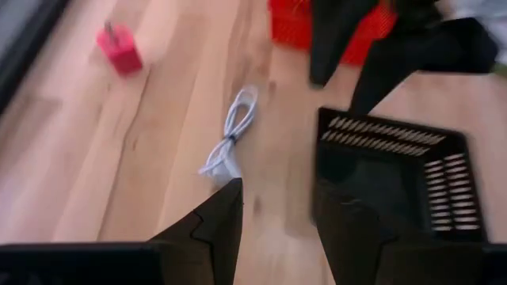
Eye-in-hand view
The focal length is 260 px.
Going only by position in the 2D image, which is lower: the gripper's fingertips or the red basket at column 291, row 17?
In the 2D image, the gripper's fingertips appear lower than the red basket at column 291, row 17.
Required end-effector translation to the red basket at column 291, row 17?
Should be 3 centimetres to the right, 9 centimetres up and 23 centimetres forward.
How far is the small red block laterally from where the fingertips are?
Something like 16 centimetres to the left.
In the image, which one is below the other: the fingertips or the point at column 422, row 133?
In the image, the fingertips are below the point at column 422, row 133.
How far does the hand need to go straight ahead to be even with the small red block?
Around 20 centimetres to go.
